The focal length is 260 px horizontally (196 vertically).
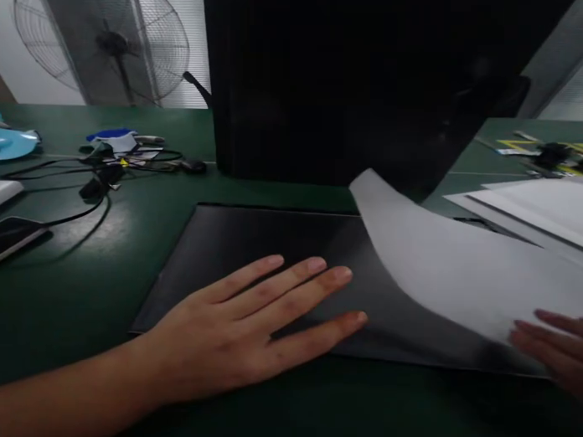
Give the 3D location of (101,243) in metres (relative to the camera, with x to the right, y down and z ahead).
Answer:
(-0.265, 0.050, 0.334)

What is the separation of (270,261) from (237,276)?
0.03 m

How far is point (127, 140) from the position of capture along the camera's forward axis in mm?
554

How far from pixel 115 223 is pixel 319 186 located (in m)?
0.35

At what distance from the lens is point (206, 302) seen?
19.6 centimetres

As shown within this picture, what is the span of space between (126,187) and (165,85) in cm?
261.7

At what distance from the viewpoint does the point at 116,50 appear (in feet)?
3.74

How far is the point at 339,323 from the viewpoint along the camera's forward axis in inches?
8.20

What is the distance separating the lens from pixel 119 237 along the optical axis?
0.35m

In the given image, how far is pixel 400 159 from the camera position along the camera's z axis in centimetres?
46.7

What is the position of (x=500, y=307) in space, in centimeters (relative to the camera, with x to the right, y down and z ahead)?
(19.9, 11.2, 31.7)

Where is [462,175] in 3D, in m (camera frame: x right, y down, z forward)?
(0.365, -0.130, 0.637)

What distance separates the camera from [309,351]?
0.631ft

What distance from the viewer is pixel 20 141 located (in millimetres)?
515

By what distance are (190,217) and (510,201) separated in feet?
1.89

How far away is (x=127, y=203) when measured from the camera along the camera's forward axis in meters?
0.41

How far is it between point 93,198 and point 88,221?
0.07 meters
